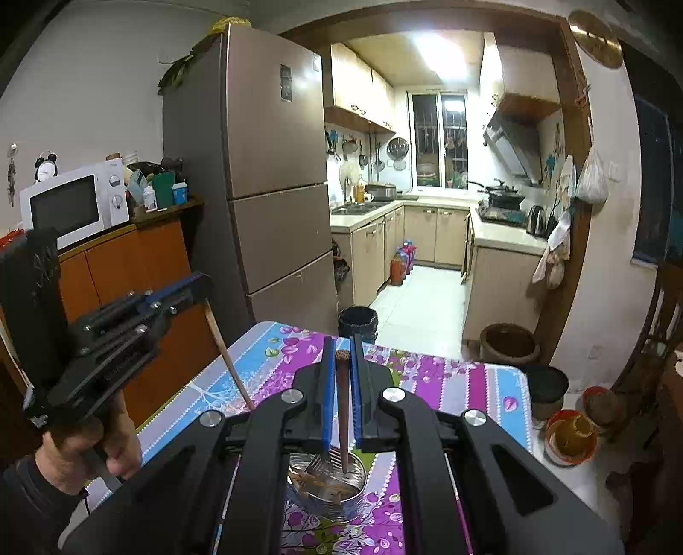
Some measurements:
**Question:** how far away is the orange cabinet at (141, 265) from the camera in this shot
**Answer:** Close to 0.724 metres.

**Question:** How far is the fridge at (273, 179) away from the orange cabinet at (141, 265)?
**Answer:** Roughly 0.584 metres.

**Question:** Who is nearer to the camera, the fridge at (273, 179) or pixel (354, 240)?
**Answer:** It's the fridge at (273, 179).

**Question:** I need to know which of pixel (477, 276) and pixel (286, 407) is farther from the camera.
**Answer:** Pixel (477, 276) is the more distant one.

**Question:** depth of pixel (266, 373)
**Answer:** Looks like 0.586 metres.

